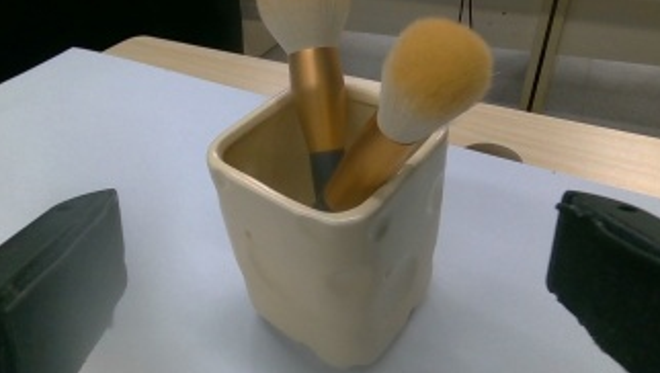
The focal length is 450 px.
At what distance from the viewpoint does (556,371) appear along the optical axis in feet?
0.71

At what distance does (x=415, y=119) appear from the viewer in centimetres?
12.8

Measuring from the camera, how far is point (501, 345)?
0.746ft

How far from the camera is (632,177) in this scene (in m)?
0.34

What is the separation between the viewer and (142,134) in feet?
1.30

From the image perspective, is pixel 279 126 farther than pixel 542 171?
No

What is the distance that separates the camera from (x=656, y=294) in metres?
0.07

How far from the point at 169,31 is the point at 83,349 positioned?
4.145 ft

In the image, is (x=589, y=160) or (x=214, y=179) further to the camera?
(x=589, y=160)

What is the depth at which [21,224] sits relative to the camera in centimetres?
31.6

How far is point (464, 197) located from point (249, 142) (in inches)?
6.58

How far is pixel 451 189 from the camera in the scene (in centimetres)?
31.3

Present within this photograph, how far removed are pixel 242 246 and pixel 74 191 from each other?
8.66 inches

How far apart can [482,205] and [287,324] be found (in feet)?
0.51

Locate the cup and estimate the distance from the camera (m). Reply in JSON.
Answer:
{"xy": [343, 259], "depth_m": 0.159}

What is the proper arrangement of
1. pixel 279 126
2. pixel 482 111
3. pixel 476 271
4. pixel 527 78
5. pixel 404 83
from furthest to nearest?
pixel 527 78 > pixel 482 111 > pixel 476 271 > pixel 279 126 > pixel 404 83

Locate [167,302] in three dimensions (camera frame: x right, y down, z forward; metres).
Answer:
(-0.096, 0.068, 0.257)

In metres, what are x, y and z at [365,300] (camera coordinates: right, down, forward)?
(0.014, 0.045, 0.179)
